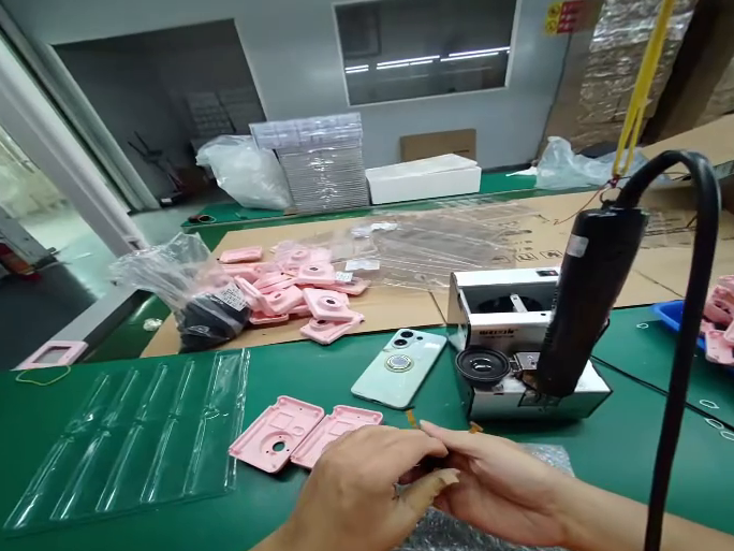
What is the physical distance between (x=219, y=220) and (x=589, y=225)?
4.588 ft

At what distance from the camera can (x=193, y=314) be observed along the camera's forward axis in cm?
50.9

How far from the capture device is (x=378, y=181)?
1.222 m

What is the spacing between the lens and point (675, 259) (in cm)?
66.3

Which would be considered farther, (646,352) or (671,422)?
(646,352)

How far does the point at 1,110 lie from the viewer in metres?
0.651

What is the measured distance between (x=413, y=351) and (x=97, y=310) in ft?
2.510

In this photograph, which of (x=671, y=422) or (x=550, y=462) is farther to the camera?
(x=550, y=462)

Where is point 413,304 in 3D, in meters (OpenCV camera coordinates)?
(0.082, 0.070, 0.586)

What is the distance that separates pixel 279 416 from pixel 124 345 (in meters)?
0.494

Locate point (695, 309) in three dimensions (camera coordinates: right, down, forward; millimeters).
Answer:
(143, 20, 142)

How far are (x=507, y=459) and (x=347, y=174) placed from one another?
1.170 m

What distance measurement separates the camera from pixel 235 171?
1299 mm

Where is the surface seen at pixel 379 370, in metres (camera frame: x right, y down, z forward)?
(0.017, 0.171, 0.430)

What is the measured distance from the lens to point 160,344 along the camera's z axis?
0.570 meters

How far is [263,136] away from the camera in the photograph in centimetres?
109.3

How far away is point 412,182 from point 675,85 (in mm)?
4789

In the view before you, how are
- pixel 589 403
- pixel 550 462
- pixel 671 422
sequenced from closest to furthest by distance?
pixel 671 422 → pixel 550 462 → pixel 589 403

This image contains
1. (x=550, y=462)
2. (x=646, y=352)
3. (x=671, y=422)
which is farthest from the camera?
(x=646, y=352)

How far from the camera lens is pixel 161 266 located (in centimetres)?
49.0

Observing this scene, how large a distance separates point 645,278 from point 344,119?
96.2 centimetres

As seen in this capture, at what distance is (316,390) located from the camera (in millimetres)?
411
